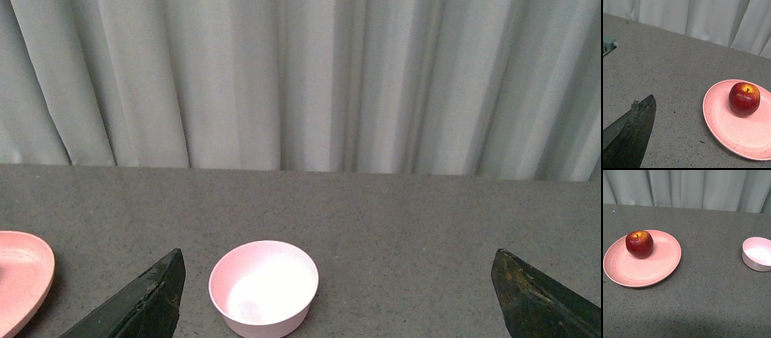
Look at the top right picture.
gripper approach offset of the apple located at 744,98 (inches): 8.5
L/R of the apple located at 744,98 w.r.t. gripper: right
